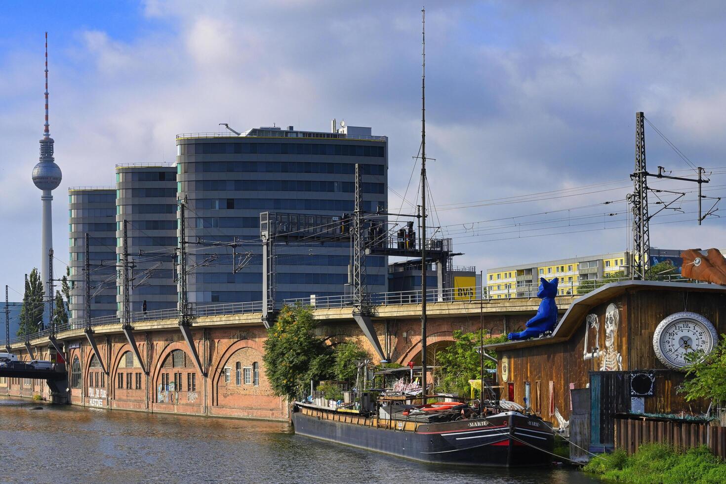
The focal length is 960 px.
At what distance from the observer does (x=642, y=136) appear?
4581 centimetres

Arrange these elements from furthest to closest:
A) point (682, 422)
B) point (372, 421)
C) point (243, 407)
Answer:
point (243, 407)
point (372, 421)
point (682, 422)

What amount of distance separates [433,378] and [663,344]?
21.9 meters

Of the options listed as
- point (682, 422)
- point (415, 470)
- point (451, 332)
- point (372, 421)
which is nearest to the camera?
point (682, 422)

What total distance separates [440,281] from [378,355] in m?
10.5

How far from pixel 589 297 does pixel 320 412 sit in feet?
73.6

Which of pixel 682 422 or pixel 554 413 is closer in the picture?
pixel 682 422

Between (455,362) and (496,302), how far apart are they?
4.10 metres

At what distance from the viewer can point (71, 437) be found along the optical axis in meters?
59.2

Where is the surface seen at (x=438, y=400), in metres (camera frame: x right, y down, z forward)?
(3.85, 8.12, 49.22)

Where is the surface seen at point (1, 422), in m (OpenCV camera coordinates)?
(-27.88, 13.89, 74.31)

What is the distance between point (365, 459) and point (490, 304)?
14148 mm

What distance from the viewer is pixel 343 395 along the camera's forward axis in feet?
180

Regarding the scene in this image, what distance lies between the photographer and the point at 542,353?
4438cm

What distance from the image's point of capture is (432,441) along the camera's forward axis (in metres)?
40.3

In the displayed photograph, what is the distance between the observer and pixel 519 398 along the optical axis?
47250 millimetres

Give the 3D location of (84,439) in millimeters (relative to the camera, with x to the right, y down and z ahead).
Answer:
(-16737, 11874, 57812)

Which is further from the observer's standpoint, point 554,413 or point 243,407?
point 243,407

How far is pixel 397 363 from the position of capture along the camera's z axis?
194ft

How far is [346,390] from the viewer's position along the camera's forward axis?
2244 inches

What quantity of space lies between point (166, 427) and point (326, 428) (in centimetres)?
1835

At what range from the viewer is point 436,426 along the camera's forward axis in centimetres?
4053
